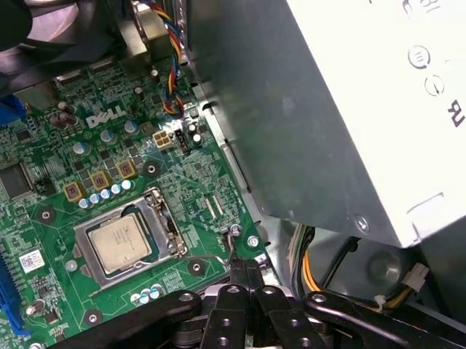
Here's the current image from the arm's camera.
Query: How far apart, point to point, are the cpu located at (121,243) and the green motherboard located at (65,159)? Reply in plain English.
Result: Best guess: 0.069 m.
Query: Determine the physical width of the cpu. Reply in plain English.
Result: I'd estimate 0.033 m.
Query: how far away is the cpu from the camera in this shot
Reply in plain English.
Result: It's 0.190 m away.
